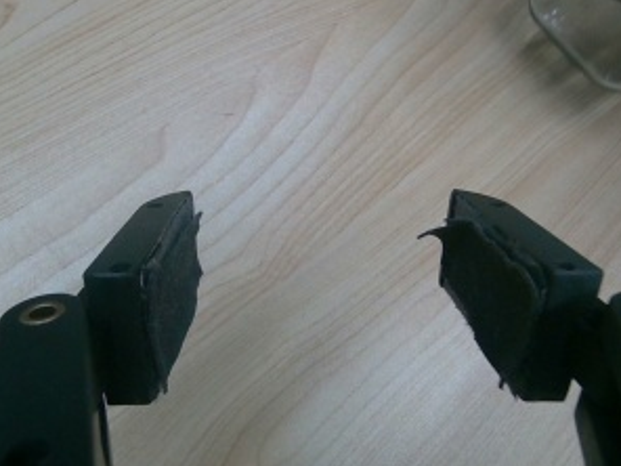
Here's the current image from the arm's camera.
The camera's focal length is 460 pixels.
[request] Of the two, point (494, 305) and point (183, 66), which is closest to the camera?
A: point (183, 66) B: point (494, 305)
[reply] B
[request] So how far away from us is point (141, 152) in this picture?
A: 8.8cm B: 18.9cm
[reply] B
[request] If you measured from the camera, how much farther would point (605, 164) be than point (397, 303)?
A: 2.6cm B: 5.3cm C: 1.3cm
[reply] B
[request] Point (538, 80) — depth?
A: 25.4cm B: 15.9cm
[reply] A
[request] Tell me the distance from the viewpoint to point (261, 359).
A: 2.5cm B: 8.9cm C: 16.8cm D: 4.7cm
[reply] C
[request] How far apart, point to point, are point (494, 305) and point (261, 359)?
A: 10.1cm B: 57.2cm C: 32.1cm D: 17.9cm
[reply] A
